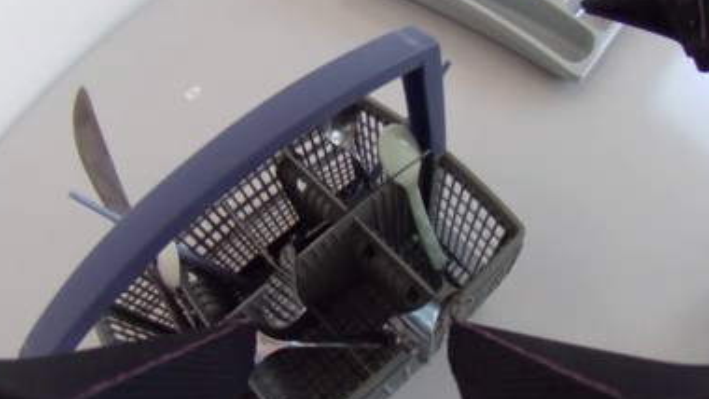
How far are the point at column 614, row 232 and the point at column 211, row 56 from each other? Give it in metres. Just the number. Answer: 0.481
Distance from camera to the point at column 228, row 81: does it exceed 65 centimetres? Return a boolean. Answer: False
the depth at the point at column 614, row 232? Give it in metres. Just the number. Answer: 0.321
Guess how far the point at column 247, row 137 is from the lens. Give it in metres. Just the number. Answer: 0.132
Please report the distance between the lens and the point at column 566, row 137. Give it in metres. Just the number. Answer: 0.371
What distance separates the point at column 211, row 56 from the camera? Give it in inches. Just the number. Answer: 19.0
